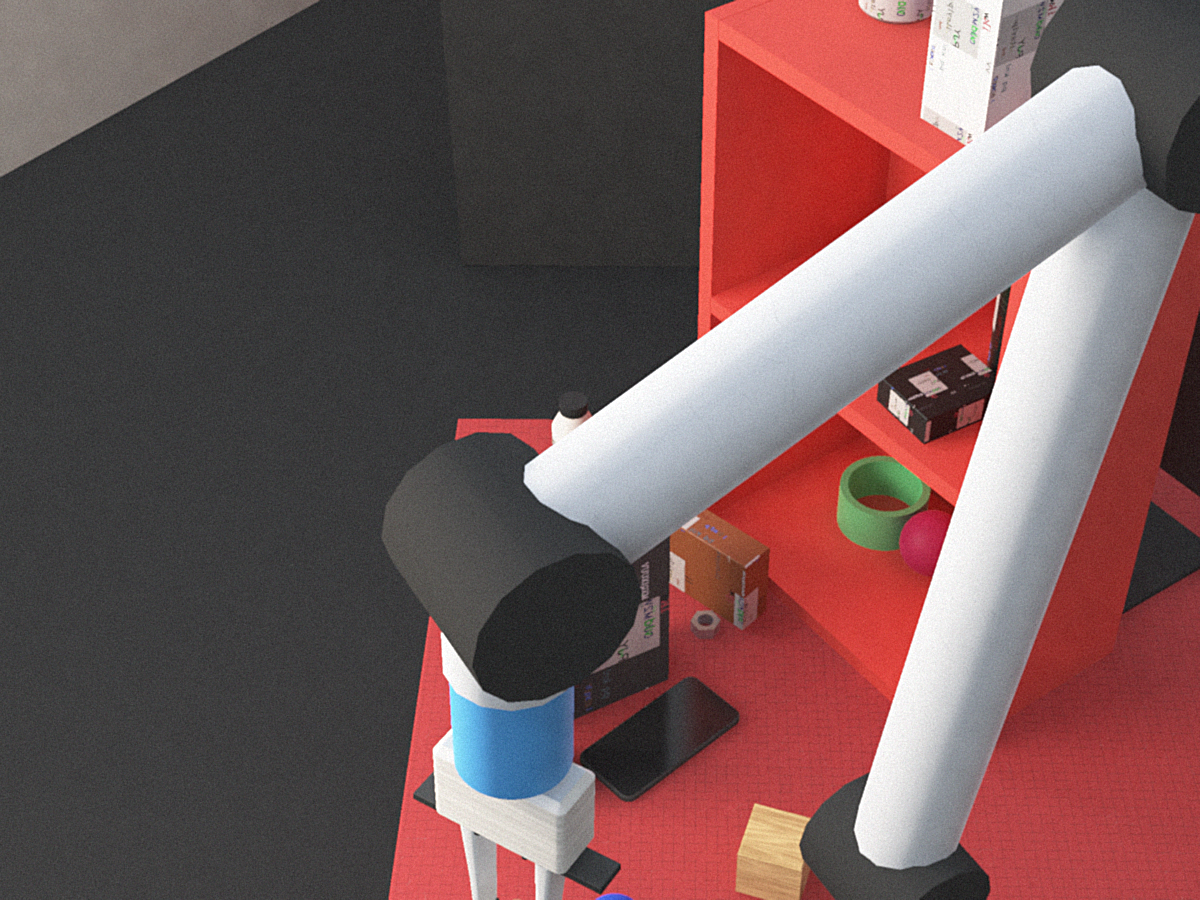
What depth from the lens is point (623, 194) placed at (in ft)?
11.428

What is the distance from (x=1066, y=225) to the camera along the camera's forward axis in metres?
0.947

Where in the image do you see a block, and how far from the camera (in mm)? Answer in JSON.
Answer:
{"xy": [772, 855], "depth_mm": 1534}

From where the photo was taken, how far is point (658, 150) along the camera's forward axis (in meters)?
3.415

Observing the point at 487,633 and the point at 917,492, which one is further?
the point at 917,492

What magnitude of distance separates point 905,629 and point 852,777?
18.0cm

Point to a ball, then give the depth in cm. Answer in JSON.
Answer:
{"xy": [924, 540], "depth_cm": 178.6}

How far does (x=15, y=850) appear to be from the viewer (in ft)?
8.466

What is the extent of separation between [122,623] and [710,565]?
1.432 m

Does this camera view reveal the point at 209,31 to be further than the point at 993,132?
Yes

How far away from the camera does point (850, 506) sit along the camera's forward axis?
1.842 meters

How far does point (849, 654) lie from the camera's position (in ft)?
5.772

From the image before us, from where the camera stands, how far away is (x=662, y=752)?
1679mm

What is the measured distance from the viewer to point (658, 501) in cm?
92.3

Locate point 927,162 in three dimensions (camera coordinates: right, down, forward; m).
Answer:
(0.246, -0.216, 1.362)

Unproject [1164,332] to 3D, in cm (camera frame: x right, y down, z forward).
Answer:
(46.0, -9.6, 147.9)

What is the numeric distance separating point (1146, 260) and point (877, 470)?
0.904m

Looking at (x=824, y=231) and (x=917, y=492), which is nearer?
(x=824, y=231)

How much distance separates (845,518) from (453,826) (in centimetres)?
52.1
